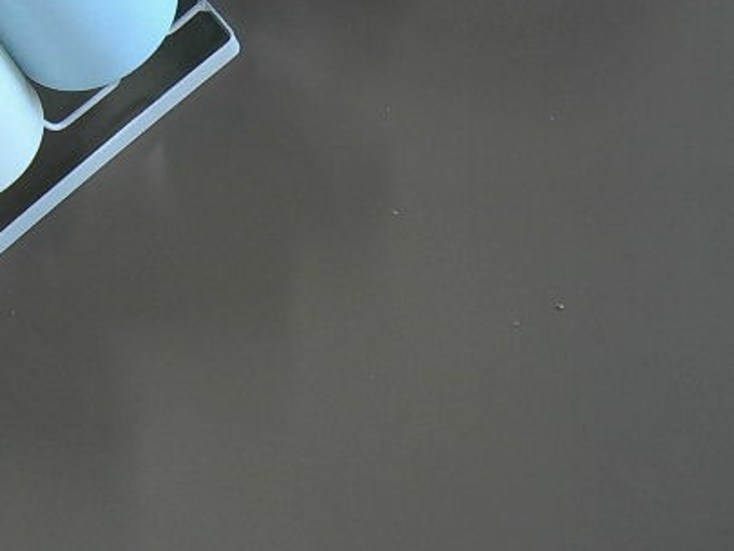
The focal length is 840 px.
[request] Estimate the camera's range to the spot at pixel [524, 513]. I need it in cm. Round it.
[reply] 38
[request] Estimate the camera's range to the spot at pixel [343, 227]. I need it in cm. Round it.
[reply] 41
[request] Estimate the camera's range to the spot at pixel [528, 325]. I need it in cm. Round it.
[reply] 39
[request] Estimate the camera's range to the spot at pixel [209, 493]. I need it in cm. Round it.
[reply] 39
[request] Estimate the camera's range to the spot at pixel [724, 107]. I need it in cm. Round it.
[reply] 40
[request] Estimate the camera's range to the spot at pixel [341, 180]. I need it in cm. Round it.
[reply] 41
